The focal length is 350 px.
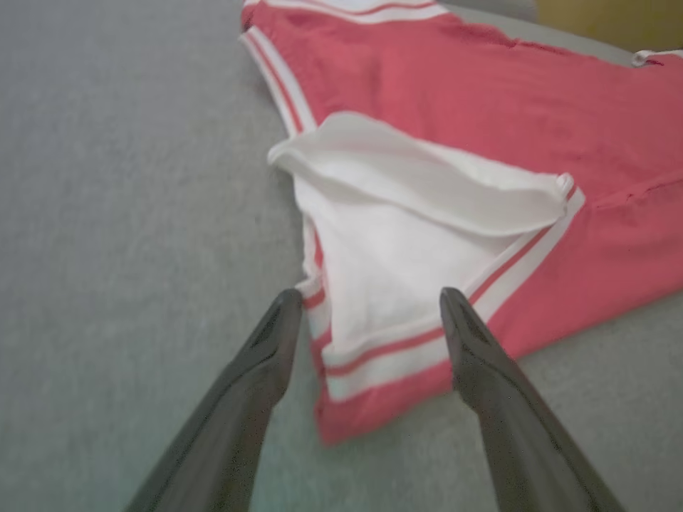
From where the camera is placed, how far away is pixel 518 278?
0.479 feet

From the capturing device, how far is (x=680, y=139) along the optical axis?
0.275 metres

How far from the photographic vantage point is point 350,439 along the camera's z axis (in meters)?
0.113

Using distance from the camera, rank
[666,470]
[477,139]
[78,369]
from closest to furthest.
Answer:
1. [78,369]
2. [666,470]
3. [477,139]

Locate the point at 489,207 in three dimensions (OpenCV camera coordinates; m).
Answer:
(0.065, -0.021, 0.149)

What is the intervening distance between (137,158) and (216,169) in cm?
3.1

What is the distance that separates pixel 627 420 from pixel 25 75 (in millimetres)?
312

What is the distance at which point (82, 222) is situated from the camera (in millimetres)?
129

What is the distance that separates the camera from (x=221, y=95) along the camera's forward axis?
0.178 metres

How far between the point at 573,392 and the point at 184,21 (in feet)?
0.928

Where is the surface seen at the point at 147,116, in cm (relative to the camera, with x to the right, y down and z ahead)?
(-8.6, -6.2, 16.1)

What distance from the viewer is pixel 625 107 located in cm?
27.9

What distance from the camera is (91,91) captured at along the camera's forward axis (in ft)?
0.535

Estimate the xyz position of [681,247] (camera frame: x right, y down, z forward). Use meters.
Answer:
(0.215, -0.006, 0.199)

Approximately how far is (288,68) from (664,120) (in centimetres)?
33.3

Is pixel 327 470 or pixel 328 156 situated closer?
pixel 327 470

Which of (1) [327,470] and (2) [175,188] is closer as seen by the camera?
(1) [327,470]

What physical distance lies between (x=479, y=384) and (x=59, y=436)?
0.377ft

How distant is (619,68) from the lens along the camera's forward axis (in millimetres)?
331

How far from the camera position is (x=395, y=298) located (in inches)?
5.00

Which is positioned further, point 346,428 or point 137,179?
point 137,179

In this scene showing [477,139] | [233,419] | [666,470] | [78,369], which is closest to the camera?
[233,419]
